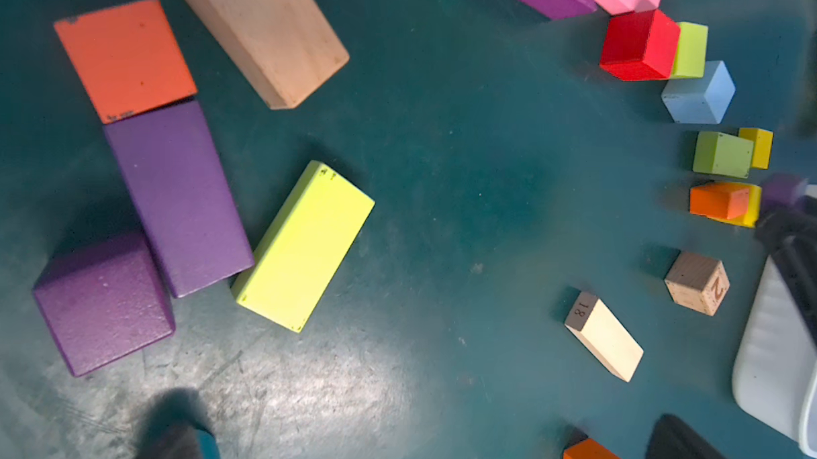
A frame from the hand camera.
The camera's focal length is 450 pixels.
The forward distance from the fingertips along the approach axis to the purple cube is 4.2 cm.
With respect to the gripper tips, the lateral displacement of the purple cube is 9.5 cm to the left.
